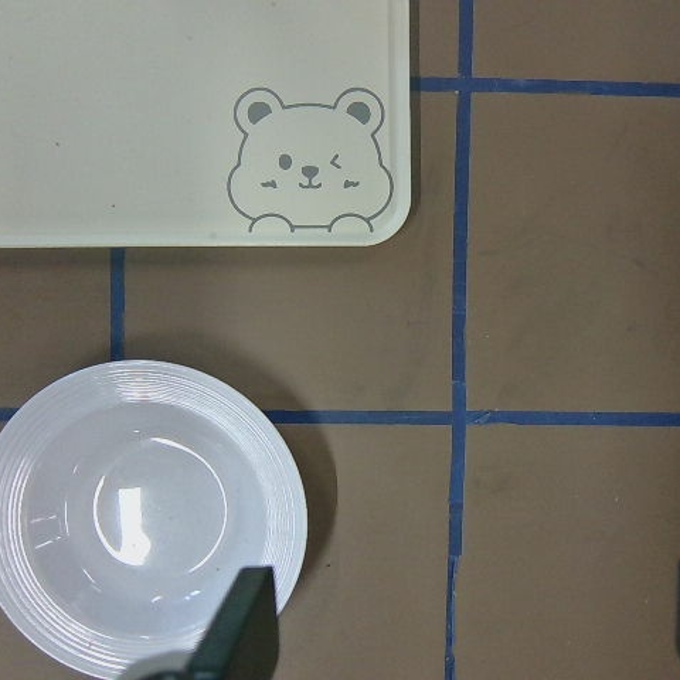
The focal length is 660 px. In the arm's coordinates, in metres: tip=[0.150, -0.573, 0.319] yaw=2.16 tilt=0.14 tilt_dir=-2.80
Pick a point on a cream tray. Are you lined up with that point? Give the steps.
Cream tray: at (136, 112)
Going straight down, the gripper lands at: (427, 427)
Gap right in the picture ≈ -0.201 m
Gap up in the picture ≈ 0.228 m
Picture right, in the arm's axes = (cos(yaw), sin(yaw)) = (cos(2.16), sin(2.16)) = (-0.556, 0.831)
Picture up, in the arm's axes = (-sin(yaw), cos(yaw)) = (-0.831, -0.556)
Move = gap right × picture right + gap up × picture up = -0.201 × (-0.556, 0.831) + 0.228 × (-0.831, -0.556) = (-0.078, -0.294) m
Target = tip + move = (0.150, -0.573) + (-0.078, -0.294) = (0.072, -0.867) m
Length of the move = √((-0.078)² + (-0.294)²) = 0.304 m
Lined up (within 0.02 m)? 0.304 ≥ 0.02, so no
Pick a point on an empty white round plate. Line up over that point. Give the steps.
Empty white round plate: at (136, 519)
Going straight down, the gripper lands at: (427, 427)
Gap right in the picture ≈ -0.211 m
Gap up in the picture ≈ -0.061 m
Picture right, in the arm's axes = (cos(yaw), sin(yaw)) = (cos(2.16), sin(2.16)) = (-0.556, 0.831)
Picture up, in the arm's axes = (-sin(yaw), cos(yaw)) = (-0.831, -0.556)
Move = gap right × picture right + gap up × picture up = -0.211 × (-0.556, 0.831) + (-0.061) × (-0.831, -0.556) = (0.168, -0.141) m
Target = tip + move = (0.150, -0.573) + (0.168, -0.141) = (0.318, -0.714) m
Length of the move = √(0.168² + (-0.141)²) = 0.219 m
Lined up to begin with (within 0.02 m)? 0.219 ≥ 0.02, so no
